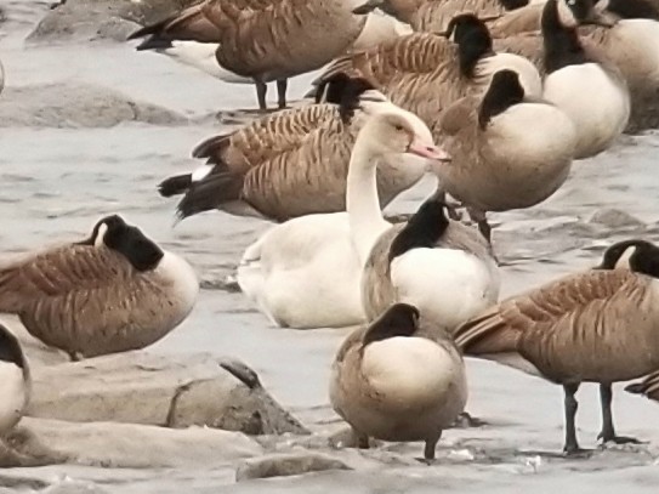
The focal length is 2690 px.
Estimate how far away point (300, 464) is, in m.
7.215
